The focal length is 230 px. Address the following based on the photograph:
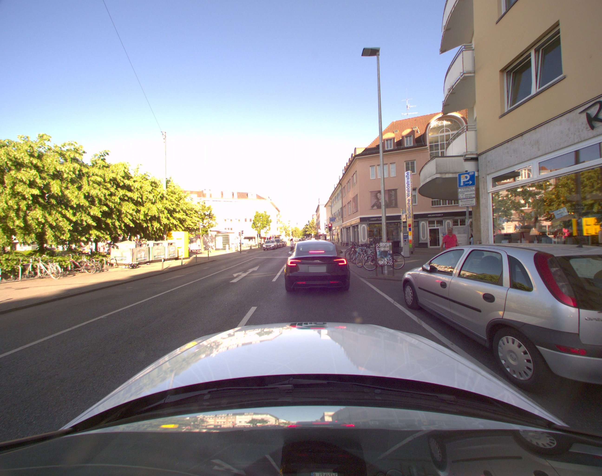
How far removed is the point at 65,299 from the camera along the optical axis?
689 centimetres

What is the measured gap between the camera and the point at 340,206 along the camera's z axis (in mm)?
42085

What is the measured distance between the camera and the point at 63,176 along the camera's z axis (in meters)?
11.5

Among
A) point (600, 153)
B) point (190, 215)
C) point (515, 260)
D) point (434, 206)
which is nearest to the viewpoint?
point (515, 260)

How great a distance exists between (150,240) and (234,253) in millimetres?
10687

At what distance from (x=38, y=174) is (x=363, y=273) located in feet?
48.8

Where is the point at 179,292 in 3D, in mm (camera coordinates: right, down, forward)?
(-3866, 1693, 6919)

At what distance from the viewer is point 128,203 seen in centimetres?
1485

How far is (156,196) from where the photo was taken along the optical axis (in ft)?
58.4

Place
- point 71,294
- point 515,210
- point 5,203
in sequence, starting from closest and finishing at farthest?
point 71,294
point 515,210
point 5,203

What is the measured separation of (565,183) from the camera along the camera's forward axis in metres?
12.1

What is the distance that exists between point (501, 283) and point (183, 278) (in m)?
10.6

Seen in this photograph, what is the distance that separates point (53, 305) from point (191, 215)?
652 inches

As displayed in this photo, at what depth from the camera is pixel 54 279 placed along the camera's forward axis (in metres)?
10.3

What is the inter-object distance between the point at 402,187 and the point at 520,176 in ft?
59.2

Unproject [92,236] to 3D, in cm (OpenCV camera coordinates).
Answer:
(-1214, -1, 1286)

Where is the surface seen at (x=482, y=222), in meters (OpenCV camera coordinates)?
(6.65, -0.53, 8.47)

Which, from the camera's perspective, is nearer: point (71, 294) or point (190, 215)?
point (71, 294)

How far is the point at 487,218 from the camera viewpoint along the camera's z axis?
8261 mm

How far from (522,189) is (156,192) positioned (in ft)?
72.2

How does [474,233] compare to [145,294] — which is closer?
[145,294]

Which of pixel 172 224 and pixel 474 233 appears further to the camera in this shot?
pixel 172 224

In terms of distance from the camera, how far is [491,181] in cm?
804
